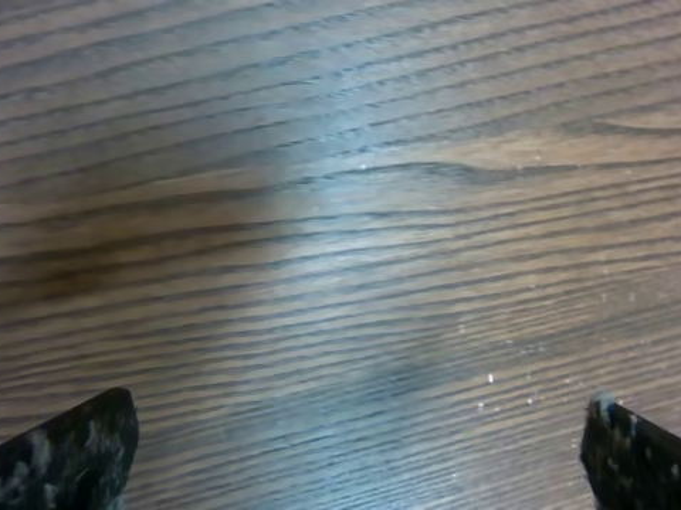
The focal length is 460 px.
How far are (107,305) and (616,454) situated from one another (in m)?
0.131

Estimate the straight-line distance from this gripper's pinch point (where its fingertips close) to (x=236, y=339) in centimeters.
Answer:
6.1

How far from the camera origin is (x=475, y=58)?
0.147m

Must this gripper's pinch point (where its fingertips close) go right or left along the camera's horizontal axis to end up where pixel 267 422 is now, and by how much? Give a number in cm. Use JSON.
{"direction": "left", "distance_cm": 2.8}

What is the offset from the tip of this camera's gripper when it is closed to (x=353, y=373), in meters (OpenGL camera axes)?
(0.000, -0.005, -0.057)

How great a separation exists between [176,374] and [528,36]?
15.7cm

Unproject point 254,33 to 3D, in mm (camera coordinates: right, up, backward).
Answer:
(-25, 64, -134)

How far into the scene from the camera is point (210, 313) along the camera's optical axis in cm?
14.1

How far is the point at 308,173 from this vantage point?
5.58 inches

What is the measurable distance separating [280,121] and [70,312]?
0.081 meters

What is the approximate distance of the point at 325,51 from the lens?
0.454ft

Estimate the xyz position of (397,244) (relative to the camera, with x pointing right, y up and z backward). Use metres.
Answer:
(0.019, 0.003, -0.150)

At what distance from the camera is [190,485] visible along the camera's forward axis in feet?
0.481

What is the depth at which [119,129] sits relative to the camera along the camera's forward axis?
13.1cm

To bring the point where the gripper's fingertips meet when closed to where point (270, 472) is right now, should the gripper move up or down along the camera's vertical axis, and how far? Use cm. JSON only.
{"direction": "down", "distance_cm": 3.7}

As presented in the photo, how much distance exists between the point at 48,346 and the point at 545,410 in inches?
6.55

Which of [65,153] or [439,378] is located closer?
[65,153]

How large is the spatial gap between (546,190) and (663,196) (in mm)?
51

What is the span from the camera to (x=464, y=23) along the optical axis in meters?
0.145

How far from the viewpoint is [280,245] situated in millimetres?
143

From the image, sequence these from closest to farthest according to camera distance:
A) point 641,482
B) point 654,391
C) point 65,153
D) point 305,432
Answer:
point 641,482
point 65,153
point 305,432
point 654,391

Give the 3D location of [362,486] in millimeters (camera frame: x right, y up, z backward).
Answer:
(8, -80, -158)

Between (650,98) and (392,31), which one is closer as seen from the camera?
(392,31)

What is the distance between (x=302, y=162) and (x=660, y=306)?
149mm

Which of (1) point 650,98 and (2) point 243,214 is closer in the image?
(2) point 243,214

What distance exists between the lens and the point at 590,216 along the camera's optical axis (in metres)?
0.162

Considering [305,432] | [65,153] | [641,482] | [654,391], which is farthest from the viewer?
[654,391]
